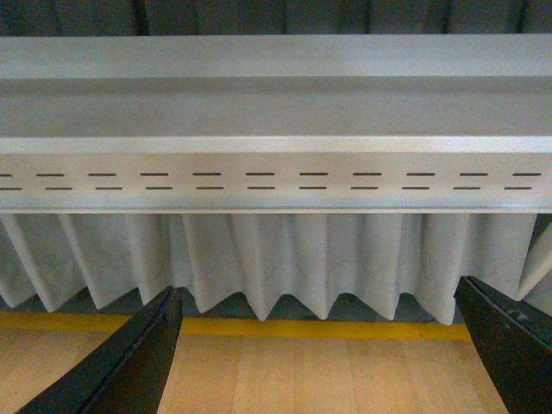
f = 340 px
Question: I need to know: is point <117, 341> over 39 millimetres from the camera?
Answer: yes

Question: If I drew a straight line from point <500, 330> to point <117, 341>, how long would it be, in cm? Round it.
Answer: 9 centimetres

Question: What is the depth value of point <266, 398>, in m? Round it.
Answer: 0.67 metres

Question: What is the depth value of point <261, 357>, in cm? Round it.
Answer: 74 centimetres

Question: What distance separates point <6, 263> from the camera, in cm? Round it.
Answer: 84 centimetres

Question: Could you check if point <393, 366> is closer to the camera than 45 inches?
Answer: yes

